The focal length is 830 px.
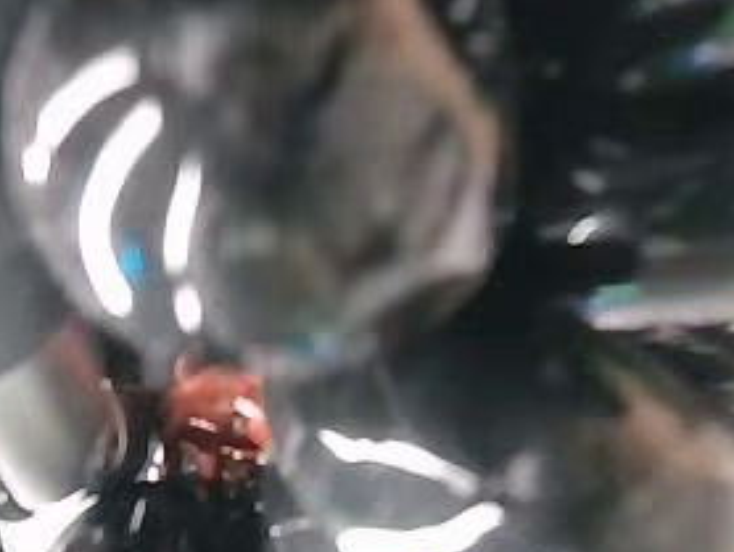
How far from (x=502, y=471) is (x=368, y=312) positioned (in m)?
0.017

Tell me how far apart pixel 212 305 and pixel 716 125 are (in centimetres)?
4.1

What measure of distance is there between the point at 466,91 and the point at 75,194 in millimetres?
30

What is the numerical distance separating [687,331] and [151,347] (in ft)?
0.164

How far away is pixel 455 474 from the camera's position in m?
0.068

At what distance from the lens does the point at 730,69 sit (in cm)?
7.0

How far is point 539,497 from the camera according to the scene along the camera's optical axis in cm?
6.6

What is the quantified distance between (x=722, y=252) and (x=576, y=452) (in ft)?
0.067

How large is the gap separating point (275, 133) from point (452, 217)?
0.049 feet

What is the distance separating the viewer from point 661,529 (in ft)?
0.220

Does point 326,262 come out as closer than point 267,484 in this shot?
Yes

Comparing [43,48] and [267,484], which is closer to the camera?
[43,48]

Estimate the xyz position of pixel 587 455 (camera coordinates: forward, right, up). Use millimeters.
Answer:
(67, 16, -14)

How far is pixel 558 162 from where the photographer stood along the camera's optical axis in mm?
74

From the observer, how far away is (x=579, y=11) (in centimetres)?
6.9

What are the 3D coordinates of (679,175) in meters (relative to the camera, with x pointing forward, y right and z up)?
(0.072, 0.023, 0.008)

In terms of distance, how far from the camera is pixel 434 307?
0.219ft

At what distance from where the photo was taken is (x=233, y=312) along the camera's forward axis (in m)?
0.060

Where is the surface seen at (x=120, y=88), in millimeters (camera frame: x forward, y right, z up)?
(59, -18, 13)

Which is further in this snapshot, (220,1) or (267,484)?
(267,484)

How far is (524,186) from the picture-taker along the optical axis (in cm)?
7.3
